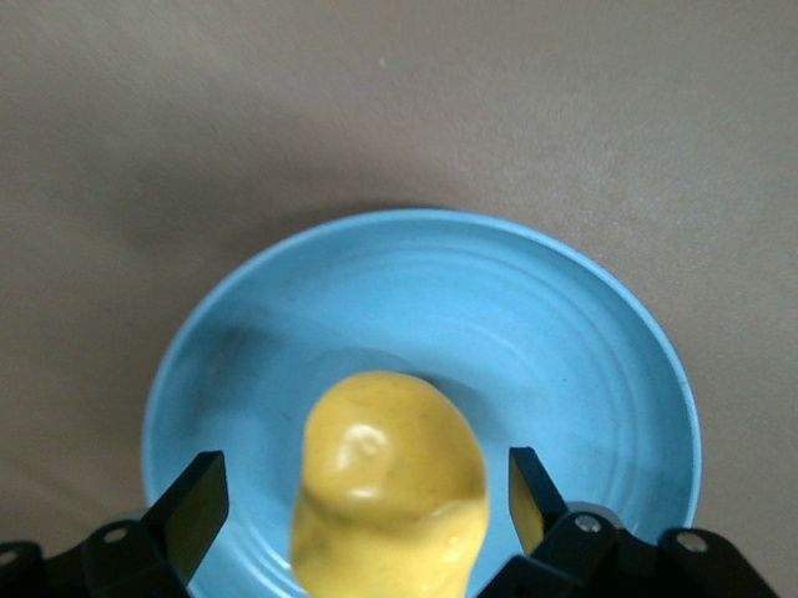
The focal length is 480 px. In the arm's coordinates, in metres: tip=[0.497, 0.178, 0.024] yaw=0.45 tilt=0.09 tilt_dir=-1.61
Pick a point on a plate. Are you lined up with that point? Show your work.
Plate: at (538, 338)
Going straight down, the gripper lands at: (370, 476)
Error right in the picture ~ 0.061 m
Error up in the picture ~ 0.043 m
Picture right, in the arm's axes = (cos(yaw), sin(yaw)) = (cos(0.45), sin(0.45)) = (0.900, 0.435)
Picture up, in the arm's axes = (-sin(yaw), cos(yaw)) = (-0.435, 0.900)
Move = error right * picture right + error up * picture up = 0.061 * (0.900, 0.435) + 0.043 * (-0.435, 0.900) = (0.036, 0.065) m
Goal = tip + move = (0.497, 0.178) + (0.036, 0.065) = (0.533, 0.243) m
Length of the move = sqrt(0.036**2 + 0.065**2) = 0.074 m
Lined up (within 0.02 m)? 0.074 >= 0.02, so no
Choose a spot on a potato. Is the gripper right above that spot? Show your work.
Potato: at (388, 479)
Going straight down, the gripper lands at: (370, 476)
Error right in the picture ~ 0.008 m
Error up in the picture ~ 0.013 m
Picture right, in the arm's axes = (cos(yaw), sin(yaw)) = (cos(0.45), sin(0.45)) = (0.900, 0.435)
Picture up, in the arm's axes = (-sin(yaw), cos(yaw)) = (-0.435, 0.900)
Move = error right * picture right + error up * picture up = 0.008 * (0.900, 0.435) + 0.013 * (-0.435, 0.900) = (0.002, 0.015) m
Goal = tip + move = (0.497, 0.178) + (0.002, 0.015) = (0.499, 0.193) m
Length of the move = sqrt(0.002**2 + 0.015**2) = 0.015 m
Lined up (within 0.02 m)? 0.015 < 0.02, so yes
